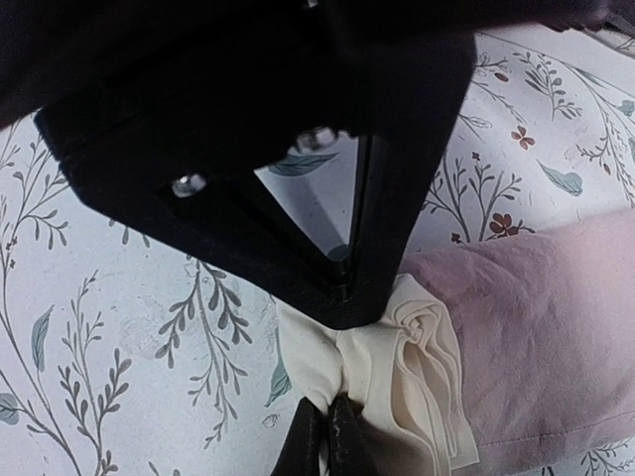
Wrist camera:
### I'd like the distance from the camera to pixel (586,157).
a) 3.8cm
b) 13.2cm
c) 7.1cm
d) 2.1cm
b

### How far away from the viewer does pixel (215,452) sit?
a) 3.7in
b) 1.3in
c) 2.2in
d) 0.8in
a

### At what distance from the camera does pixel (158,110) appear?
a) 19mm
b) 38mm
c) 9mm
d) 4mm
b

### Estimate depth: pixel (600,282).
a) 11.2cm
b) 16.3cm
a

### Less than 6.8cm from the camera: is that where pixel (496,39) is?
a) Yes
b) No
b

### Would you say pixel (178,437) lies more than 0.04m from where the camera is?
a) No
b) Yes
b

